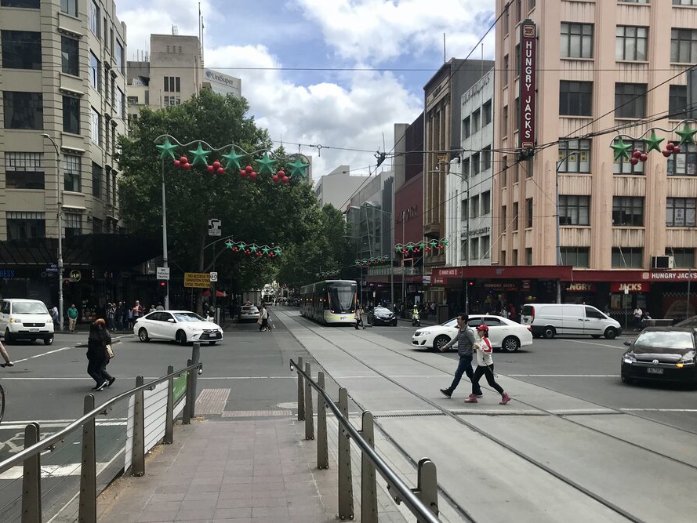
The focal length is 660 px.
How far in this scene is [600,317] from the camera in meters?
34.1

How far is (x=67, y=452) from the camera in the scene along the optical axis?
7.71 metres

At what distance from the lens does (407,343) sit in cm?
2927

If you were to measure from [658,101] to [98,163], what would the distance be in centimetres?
3604

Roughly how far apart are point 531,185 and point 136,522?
39368mm

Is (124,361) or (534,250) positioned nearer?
(124,361)

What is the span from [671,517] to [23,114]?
133ft

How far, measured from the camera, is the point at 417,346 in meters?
26.2

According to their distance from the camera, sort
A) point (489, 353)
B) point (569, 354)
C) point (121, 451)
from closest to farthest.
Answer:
point (121, 451) → point (489, 353) → point (569, 354)

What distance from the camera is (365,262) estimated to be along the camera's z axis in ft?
215

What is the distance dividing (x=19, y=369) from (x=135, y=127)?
36.8 m

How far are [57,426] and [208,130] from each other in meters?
32.0

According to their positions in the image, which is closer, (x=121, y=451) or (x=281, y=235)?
(x=121, y=451)

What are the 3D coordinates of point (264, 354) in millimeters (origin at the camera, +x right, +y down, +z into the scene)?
(-3052, 3374, 23993)

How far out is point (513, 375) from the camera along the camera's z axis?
58.3 ft

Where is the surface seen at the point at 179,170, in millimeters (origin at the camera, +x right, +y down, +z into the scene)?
(-10439, -5612, 40753)

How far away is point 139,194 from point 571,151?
91.0 ft

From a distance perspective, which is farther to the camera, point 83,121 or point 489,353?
point 83,121

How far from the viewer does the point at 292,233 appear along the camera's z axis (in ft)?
149

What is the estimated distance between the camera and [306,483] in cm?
650

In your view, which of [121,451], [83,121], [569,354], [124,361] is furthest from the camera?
[83,121]

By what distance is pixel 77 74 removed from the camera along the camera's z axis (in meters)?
40.0

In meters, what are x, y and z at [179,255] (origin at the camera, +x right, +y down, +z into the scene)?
(-13.18, -0.49, 51.70)
